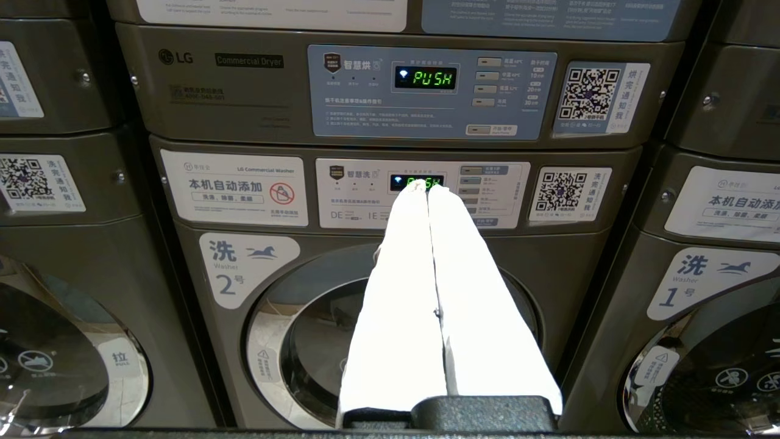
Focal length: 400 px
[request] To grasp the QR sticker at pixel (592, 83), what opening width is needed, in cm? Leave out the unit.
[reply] 6.1
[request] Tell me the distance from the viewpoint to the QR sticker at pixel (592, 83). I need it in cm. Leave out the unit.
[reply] 47.1
